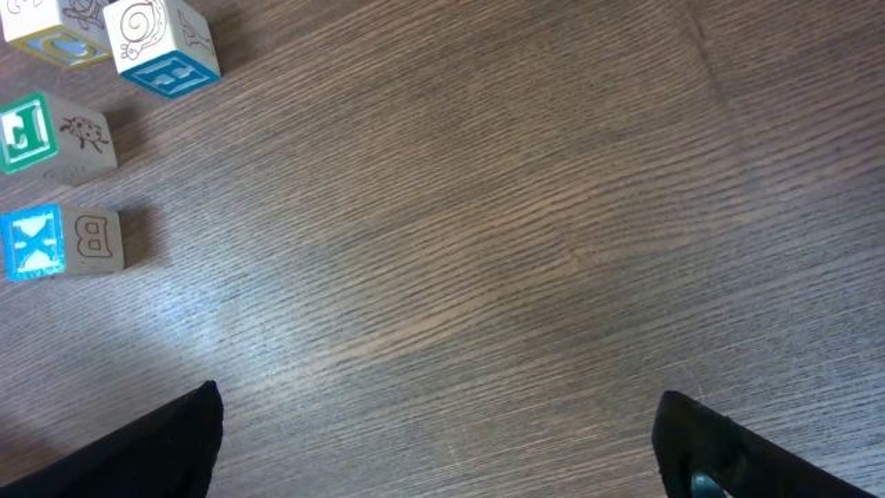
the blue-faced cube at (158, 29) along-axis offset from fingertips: 5 in
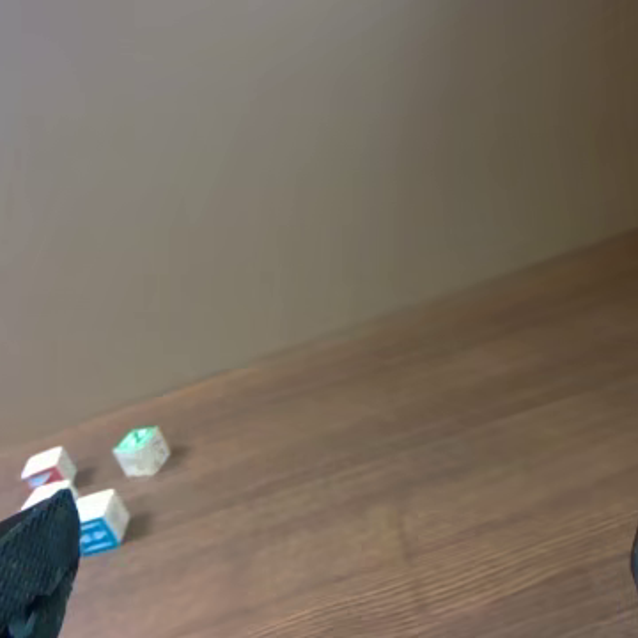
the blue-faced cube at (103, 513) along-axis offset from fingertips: 10 in
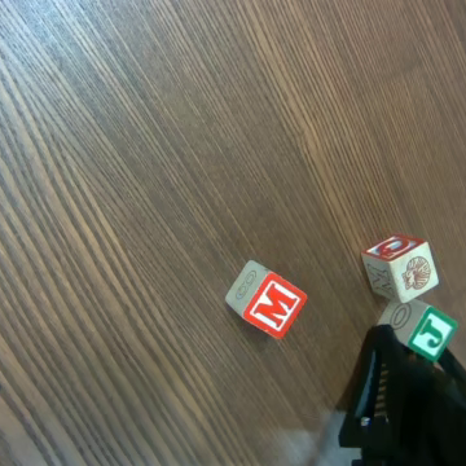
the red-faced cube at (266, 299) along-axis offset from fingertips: 5 in
